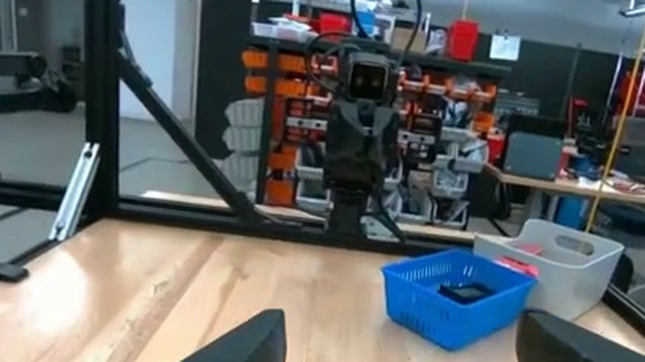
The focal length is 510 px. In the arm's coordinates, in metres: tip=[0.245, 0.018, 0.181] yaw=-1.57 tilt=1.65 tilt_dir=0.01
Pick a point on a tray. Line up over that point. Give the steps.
Tray: at (451, 317)
Where the gripper would land: below the image
Gap right in the image ~ 0.104 m
Gap up in the image ~ 0.351 m
Image right, in the arm's axes = (cos(yaw), sin(yaw)) = (cos(-1.57), sin(-1.57)) = (0.001, -1.000)
Image up, in the arm's axes = (-sin(yaw), cos(yaw)) = (1.000, 0.001)
Move = gap right * image right + gap up * image up = 0.104 * (0.001, -1.000) + 0.351 * (1.000, 0.001) = (0.351, -0.104) m
New position = tip + move = (0.245, 0.018) + (0.351, -0.104) = (0.596, -0.086) m
Distance to move = sqrt(0.351**2 + (-0.104)**2) = 0.366 m
Lined up before the move (within 0.02 m)? 0.366 >= 0.02, so no
